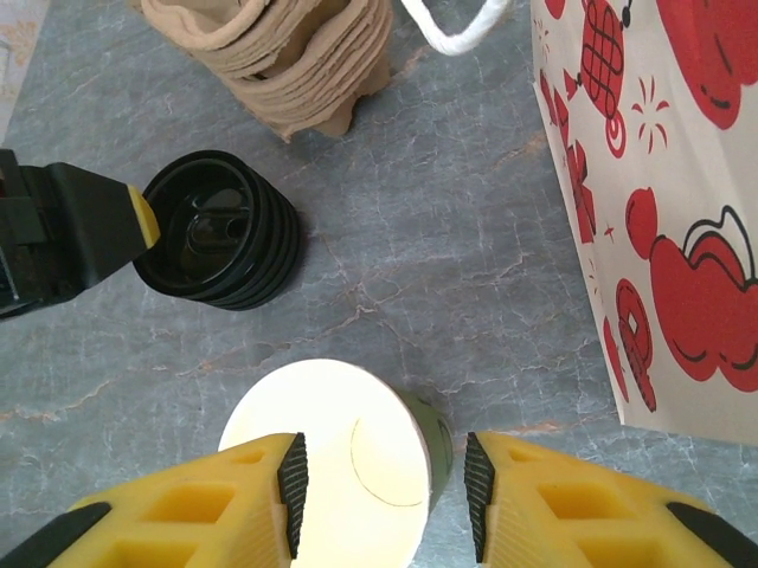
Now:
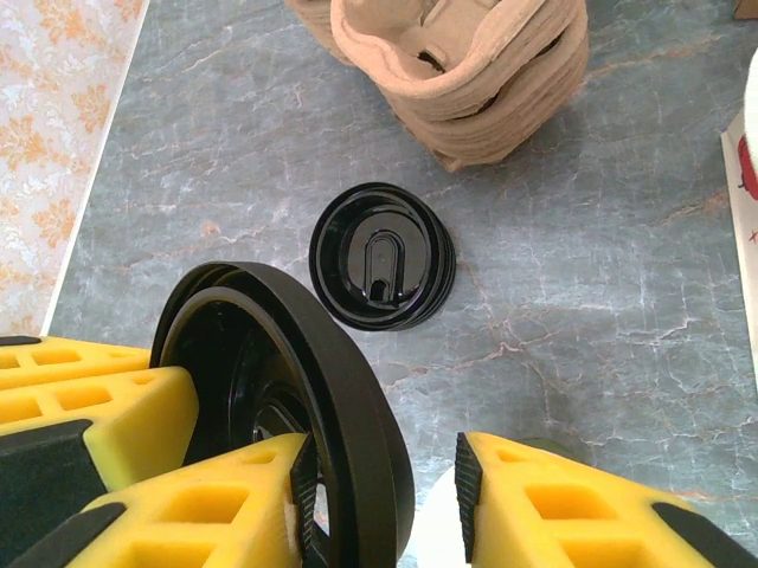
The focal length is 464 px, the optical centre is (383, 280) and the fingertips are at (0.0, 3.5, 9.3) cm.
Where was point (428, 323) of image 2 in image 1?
[288, 297]
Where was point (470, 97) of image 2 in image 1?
[259, 45]
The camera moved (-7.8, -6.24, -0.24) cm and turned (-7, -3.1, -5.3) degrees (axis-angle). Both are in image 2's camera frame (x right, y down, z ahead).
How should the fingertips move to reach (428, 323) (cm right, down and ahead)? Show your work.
In image 1: (288, 297)
Lens distortion: small
Corrected for the turn = (288, 297) rotated by (7, 3.1, 5.3) degrees = (315, 233)
Shift in x = 315 - 428 = -113 px
Pixels from centre = 315 - 383 = -68 px
Depth = (focal length · move right - pixels from centre · move ahead) / shift = (464 · (-7.8) - (-68) · (-0.24)) / (-113) = (-3619.2 - 16.32) / (-113) = -3635.52 / (-113) = 32.2 cm
Right of the camera = (x - centre x) · depth / focal length = (428 - 383) · 32.2 / 464 = 3.1 cm
Down from the camera = (y - centre y) · depth / focal length = (323 - 280) · 32.2 / 464 = 3.0 cm
Offset = (right, down, depth) - fingertips = (3.1, 3.0, 32.2) - (0.0, 3.5, 9.3) = (3.1, -0.5, 22.9) cm
Between the fingers? no
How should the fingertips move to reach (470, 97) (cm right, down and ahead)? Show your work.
In image 1: (259, 45)
Lens distortion: small
Corrected for the turn = (259, 45) rotated by (7, 3.1, 5.3) degrees = (304, -38)
Shift in x = 304 - 470 = -166 px
Pixels from centre = 304 - 383 = -79 px
Depth = (focal length · move right - pixels from centre · move ahead) / shift = (464 · (-7.8) - (-79) · (-0.24)) / (-166) = (-3619.2 - 18.96) / (-166) = -3638.16 / (-166) = 21.9 cm
Right of the camera = (x - centre x) · depth / focal length = (470 - 383) · 21.9 / 464 = 4.1 cm
Down from the camera = (y - centre y) · depth / focal length = (97 - 280) · 21.9 / 464 = -8.6 cm
Offset = (right, down, depth) - fingertips = (4.1, -8.6, 21.9) - (0.0, 3.5, 9.3) = (4.1, -12.1, 12.6) cm
Between the fingers? no
